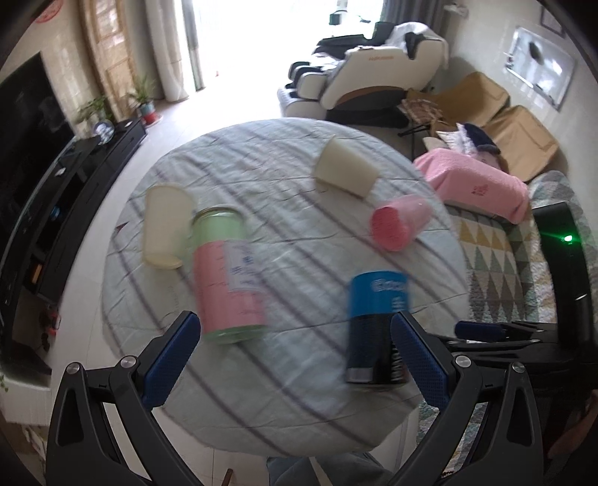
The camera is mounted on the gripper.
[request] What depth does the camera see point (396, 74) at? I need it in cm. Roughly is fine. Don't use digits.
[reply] one hundred twenty-three centimetres
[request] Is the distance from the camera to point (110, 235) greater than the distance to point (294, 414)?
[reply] yes
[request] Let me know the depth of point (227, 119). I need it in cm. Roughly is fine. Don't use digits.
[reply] one hundred sixty-nine centimetres
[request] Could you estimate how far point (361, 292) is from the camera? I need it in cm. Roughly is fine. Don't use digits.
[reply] twenty-one centimetres
